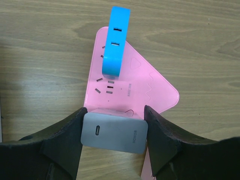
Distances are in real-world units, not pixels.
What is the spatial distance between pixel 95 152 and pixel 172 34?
218mm

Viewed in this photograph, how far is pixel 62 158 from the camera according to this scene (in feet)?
0.30

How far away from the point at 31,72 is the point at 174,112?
216 mm

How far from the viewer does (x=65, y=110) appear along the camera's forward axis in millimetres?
203

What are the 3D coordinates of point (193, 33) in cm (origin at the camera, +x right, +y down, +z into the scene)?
(12.2, -9.6, 24.5)

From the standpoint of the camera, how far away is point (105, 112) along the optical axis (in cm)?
14.1

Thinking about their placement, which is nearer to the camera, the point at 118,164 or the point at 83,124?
the point at 83,124

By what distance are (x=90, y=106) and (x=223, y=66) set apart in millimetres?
239

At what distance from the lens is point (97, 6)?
0.21 metres

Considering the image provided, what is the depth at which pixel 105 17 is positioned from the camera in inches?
8.48

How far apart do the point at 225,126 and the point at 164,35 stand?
18.9cm

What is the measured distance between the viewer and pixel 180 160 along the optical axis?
6.0 centimetres

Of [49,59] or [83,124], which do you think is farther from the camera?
[49,59]

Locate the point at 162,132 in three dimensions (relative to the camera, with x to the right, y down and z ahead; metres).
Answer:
(0.024, 0.024, 0.086)

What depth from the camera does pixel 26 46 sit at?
0.19 meters

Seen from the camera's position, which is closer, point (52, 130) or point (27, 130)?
point (52, 130)

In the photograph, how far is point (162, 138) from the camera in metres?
0.08

